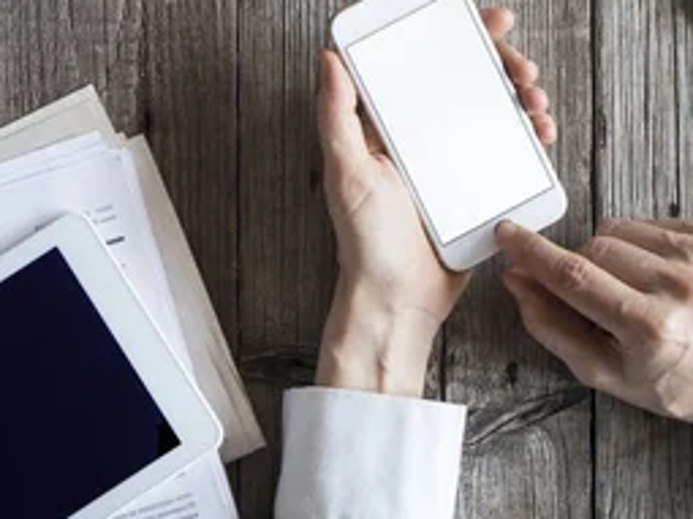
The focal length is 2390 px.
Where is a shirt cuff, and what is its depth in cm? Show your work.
Position in the image: (370, 466)
Opposite edges: (283, 449), (455, 479)
Apparent span = sqrt((455 - 283)**2 + (479 - 449)**2) = 175 px
Actual span ~ 7.8 cm
Depth = focal length * actual span / apparent span = 2390 * 7.8 / 175 = 106.5 cm
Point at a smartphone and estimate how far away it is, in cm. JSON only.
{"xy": [447, 112], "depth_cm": 109.0}
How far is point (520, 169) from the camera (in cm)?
109.6
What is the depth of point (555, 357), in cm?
112.0
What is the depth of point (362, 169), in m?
1.08
